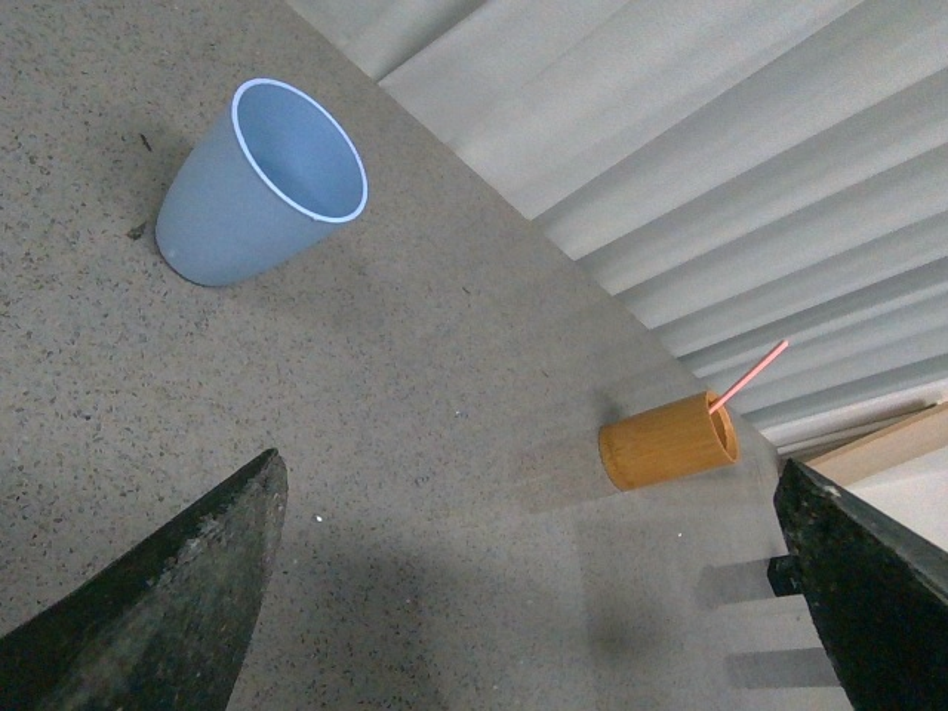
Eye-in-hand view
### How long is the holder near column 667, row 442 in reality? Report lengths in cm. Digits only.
14.4

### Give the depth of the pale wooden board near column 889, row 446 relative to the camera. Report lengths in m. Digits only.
1.074

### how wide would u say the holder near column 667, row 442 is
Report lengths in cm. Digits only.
7.4

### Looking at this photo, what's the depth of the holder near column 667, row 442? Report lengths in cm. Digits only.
60.7

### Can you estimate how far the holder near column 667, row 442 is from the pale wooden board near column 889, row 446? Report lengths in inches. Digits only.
29.0

